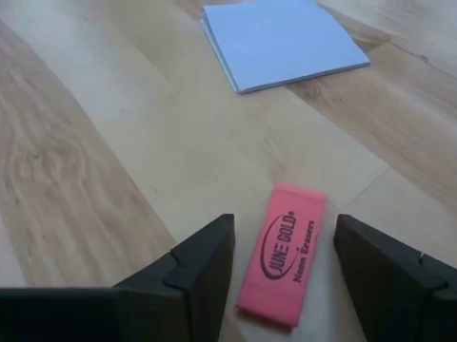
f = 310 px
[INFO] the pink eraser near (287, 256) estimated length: 4.4 cm
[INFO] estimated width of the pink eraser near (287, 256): 1.8 cm
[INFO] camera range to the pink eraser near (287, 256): 9.5 cm
